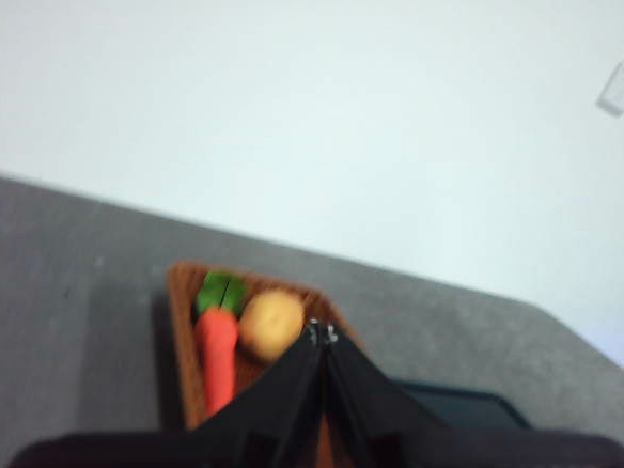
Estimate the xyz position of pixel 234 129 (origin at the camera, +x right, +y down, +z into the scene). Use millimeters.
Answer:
(-122, -165, 774)

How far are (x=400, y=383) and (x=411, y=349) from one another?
0.364 feet

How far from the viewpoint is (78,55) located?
66.2 centimetres

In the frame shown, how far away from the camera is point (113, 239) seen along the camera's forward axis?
0.651 metres

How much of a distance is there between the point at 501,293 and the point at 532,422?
55.7cm

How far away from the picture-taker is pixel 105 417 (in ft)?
1.226

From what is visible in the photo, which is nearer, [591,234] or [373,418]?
[373,418]

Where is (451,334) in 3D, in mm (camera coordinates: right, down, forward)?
(232, 169, 803)

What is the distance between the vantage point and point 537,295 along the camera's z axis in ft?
3.947

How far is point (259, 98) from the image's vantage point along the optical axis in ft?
2.517

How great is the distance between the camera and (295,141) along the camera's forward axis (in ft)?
2.681

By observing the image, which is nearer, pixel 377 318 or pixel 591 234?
pixel 377 318

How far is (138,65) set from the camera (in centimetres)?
69.2

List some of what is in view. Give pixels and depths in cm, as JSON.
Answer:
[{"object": "basket", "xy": [187, 357], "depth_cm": 37.1}]

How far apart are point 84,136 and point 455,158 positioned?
0.649 metres

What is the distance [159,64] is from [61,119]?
15.5 cm

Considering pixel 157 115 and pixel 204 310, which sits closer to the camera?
pixel 204 310

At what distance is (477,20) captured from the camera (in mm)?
834
